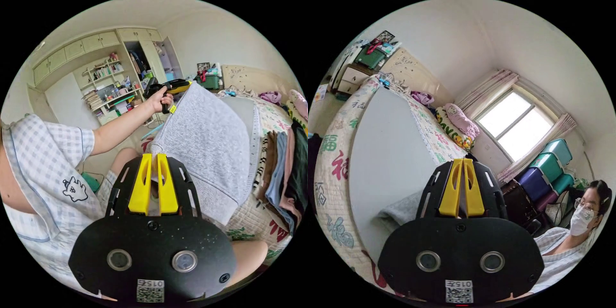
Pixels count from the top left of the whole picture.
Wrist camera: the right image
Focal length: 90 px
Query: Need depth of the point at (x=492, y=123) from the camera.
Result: ~216.2 cm.
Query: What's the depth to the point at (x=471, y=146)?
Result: ~196.7 cm.
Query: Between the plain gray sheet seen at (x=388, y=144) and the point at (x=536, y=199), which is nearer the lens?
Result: The plain gray sheet seen at (x=388, y=144).
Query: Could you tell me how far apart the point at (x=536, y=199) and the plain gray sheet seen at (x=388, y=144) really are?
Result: ~165.6 cm.
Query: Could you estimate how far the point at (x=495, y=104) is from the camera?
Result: ~210.4 cm.
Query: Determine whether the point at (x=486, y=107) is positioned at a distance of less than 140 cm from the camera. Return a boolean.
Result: False
